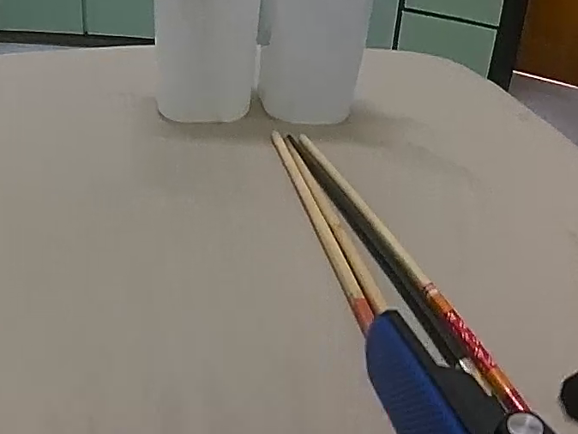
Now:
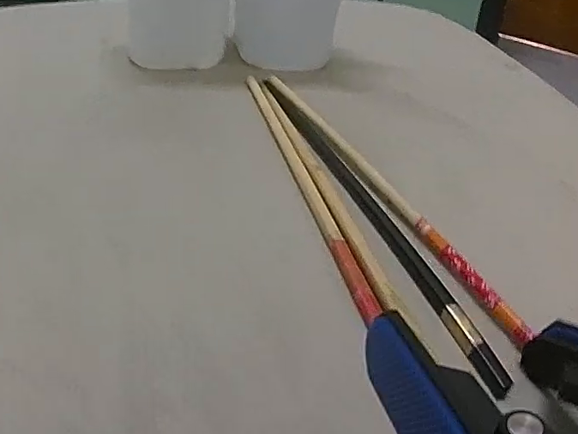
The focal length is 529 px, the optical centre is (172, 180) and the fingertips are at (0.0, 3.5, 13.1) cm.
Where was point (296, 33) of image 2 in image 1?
[319, 88]
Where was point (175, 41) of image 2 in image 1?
[202, 96]
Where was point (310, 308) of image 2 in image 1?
[332, 362]
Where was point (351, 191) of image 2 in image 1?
[372, 250]
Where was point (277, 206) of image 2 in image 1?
[297, 263]
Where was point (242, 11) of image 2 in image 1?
[267, 64]
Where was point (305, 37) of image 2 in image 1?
[328, 92]
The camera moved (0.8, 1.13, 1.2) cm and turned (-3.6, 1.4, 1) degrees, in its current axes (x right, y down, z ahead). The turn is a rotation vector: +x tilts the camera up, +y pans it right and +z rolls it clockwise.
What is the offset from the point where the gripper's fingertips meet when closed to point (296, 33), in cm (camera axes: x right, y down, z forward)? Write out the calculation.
Match in image 1: (319, 88)
Lens distortion: too large to triangulate
Depth ≈ 33.3 cm
Right of the camera ≈ 8.2 cm
Down from the camera ≈ -9.7 cm
Offset = (right, down, depth) - fingertips = (8.2, -9.7, 33.3) - (0.0, 3.5, 13.1) = (8.2, -13.2, 20.2) cm
Would the fingertips close on that exact spot? no
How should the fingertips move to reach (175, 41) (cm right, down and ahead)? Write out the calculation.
Match in image 1: (202, 96)
Lens distortion: too large to triangulate
Depth ≈ 33.2 cm
Right of the camera ≈ 0.2 cm
Down from the camera ≈ -8.9 cm
Offset = (right, down, depth) - fingertips = (0.2, -8.9, 33.2) - (0.0, 3.5, 13.1) = (0.2, -12.4, 20.1) cm
Would the fingertips close on that exact spot? no
